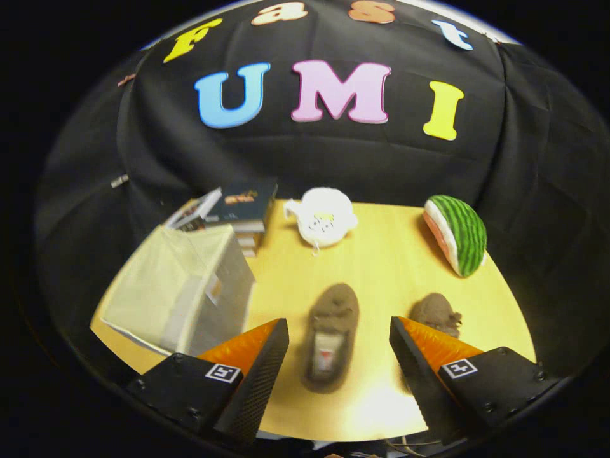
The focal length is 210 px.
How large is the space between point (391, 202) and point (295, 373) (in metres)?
0.851

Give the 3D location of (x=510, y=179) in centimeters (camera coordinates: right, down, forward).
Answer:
(91.0, -28.6, 57.0)

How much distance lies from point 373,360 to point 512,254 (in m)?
0.883

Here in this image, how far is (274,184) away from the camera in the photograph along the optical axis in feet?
2.170

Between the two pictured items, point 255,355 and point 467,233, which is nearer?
point 255,355

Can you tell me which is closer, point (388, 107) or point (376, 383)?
point (376, 383)

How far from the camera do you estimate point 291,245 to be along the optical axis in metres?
0.569

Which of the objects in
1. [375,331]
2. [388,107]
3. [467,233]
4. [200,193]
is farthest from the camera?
[200,193]

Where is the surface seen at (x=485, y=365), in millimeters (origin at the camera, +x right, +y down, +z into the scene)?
(70, 65, 41)

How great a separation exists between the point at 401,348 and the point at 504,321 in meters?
0.422

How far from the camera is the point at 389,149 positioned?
2.403 ft

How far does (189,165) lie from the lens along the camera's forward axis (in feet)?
2.687

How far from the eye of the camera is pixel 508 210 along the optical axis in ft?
1.988

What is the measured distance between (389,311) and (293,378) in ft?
0.777

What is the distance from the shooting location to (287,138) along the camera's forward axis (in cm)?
74.5

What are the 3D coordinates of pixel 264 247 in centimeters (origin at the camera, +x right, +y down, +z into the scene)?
(-11.5, 5.6, 56.9)

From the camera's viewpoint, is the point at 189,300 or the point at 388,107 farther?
the point at 388,107

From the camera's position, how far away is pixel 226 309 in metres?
0.293

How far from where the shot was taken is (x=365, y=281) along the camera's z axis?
17.16 inches

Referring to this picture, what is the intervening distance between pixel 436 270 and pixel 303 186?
2.100ft

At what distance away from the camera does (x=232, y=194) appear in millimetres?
616

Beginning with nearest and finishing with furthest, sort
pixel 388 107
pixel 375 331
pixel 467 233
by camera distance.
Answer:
pixel 375 331 < pixel 467 233 < pixel 388 107

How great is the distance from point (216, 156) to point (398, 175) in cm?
79.1
